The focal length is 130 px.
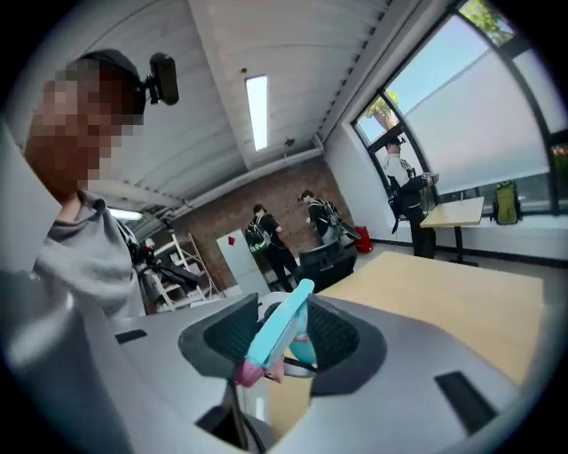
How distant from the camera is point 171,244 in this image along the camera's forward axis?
2.29 meters

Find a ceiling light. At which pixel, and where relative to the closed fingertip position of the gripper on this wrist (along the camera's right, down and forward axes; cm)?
(256, 110), offset (-28.0, -136.6, 105.2)

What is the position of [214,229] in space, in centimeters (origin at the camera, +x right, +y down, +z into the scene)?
(-164.3, -3.2, 299.1)

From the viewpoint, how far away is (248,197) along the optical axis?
3.07m

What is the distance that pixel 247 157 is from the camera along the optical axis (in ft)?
7.62

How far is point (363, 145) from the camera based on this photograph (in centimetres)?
216.0

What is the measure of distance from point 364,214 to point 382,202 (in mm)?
624

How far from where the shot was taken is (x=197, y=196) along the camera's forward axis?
10.262 feet

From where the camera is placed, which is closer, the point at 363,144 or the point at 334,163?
the point at 363,144

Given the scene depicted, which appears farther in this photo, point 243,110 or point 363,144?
point 363,144

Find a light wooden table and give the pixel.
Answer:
[444, 292]

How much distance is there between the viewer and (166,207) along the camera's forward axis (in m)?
2.45

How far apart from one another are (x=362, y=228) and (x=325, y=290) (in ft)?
7.21

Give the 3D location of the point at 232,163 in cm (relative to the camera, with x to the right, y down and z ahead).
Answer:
(-108.9, -142.8, 257.9)

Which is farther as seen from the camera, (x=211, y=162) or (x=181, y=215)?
(x=181, y=215)

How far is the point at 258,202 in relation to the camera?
3.09 metres

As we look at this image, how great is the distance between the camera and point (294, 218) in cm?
317.6

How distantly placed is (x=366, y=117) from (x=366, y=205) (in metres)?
1.77

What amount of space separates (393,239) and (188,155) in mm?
3992
